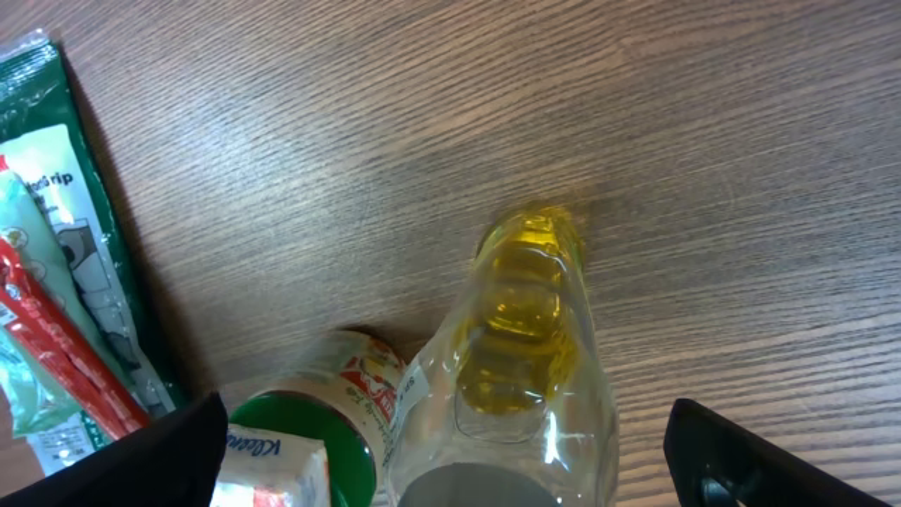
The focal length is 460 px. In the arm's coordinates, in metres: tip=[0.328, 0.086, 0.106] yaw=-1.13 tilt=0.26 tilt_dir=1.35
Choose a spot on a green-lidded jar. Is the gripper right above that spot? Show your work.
Green-lidded jar: pixel (327, 403)
Spot straight below the gripper: (501, 262)
Gap right in the picture ≈ -0.059 m
Gap up in the picture ≈ -0.044 m
Picture right, in the arm's axes = (cos(yaw), sin(yaw)) = (cos(-1.13), sin(-1.13)) = (0.427, -0.904)
Picture up, in the arm's axes = (-sin(yaw), cos(yaw)) = (0.904, 0.427)
Move = gap right · picture right + gap up · picture up = -0.059 · (0.427, -0.904) + (-0.044) · (0.904, 0.427) = (-0.065, 0.035) m
New position = tip + move = (0.328, 0.086) + (-0.065, 0.035) = (0.263, 0.121) m
Length of the move = √((-0.065)² + 0.035²) = 0.074 m
Lined up (within 0.02 m)? 0.074 ≥ 0.02, so no
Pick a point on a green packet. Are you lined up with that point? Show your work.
Green packet: pixel (45, 154)
Spot straight below the gripper: (501, 262)
Gap right in the picture ≈ -0.233 m
Gap up in the picture ≈ 0.045 m
Picture right, in the arm's axes = (cos(yaw), sin(yaw)) = (cos(-1.13), sin(-1.13)) = (0.427, -0.904)
Picture up, in the arm's axes = (-sin(yaw), cos(yaw)) = (0.904, 0.427)
Move = gap right · picture right + gap up · picture up = -0.233 · (0.427, -0.904) + 0.045 · (0.904, 0.427) = (-0.059, 0.230) m
New position = tip + move = (0.328, 0.086) + (-0.059, 0.230) = (0.269, 0.316) m
Length of the move = √((-0.059)² + 0.230²) = 0.237 m
Lined up (within 0.02 m)? 0.237 ≥ 0.02, so no
